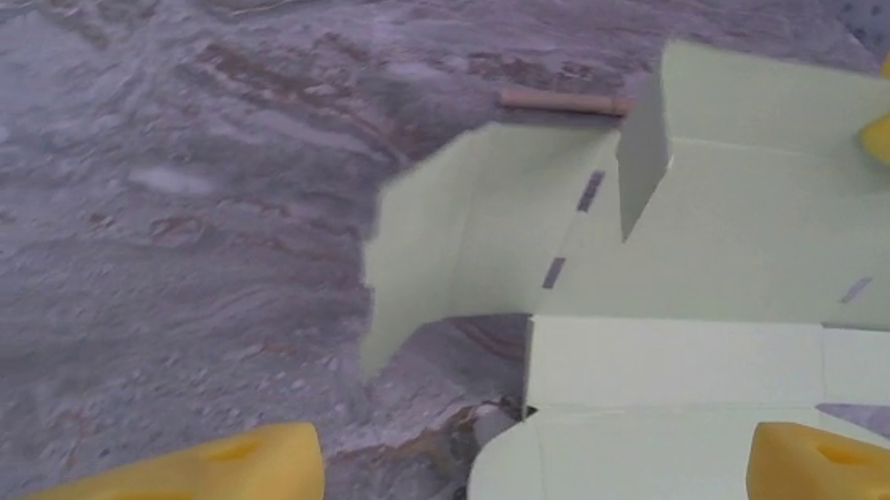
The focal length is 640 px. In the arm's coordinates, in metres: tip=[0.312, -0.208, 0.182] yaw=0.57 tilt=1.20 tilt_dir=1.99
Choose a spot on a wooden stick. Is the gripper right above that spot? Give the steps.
Wooden stick: at (515, 97)
Where the gripper would land: below the image
Offset right in the image ≈ 0.046 m
Offset up in the image ≈ 0.287 m
Image right, in the arm's axes = (cos(yaw), sin(yaw)) = (cos(0.57), sin(0.57)) = (0.842, 0.540)
Image up, in the arm's axes = (-sin(yaw), cos(yaw)) = (-0.540, 0.842)
Move = offset right × image right + offset up × image up = 0.046 × (0.842, 0.540) + 0.287 × (-0.540, 0.842) = (-0.116, 0.266) m
New position = tip + move = (0.312, -0.208) + (-0.116, 0.266) = (0.196, 0.058) m
Length of the move = √((-0.116)² + 0.266²) = 0.290 m
Lined up (within 0.02 m)? 0.290 ≥ 0.02, so no
